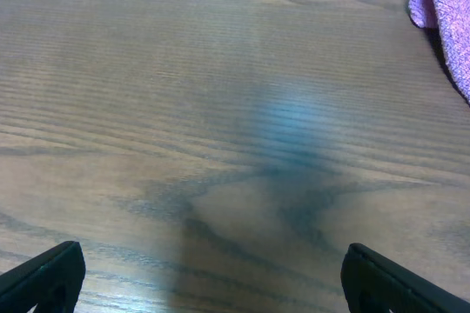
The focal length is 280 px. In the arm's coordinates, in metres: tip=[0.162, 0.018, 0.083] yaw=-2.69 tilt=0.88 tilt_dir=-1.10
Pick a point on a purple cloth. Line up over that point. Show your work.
Purple cloth: pixel (456, 16)
Spot straight below the gripper: (211, 269)
Error right in the image ~ 0.215 m
Error up in the image ~ 0.209 m
Image right, in the arm's axes = (cos(yaw), sin(yaw)) = (cos(-2.69), sin(-2.69)) = (-0.900, -0.436)
Image up, in the arm's axes = (-sin(yaw), cos(yaw)) = (0.436, -0.900)
Move = error right * image right + error up * image up = 0.215 * (-0.900, -0.436) + 0.209 * (0.436, -0.900) = (-0.102, -0.282) m
New position = tip + move = (0.162, 0.018) + (-0.102, -0.282) = (0.060, -0.264) m
Length of the move = sqrt((-0.102)**2 + (-0.282)**2) = 0.300 m
Already lined up (within 0.02 m)? 0.300 >= 0.02, so no
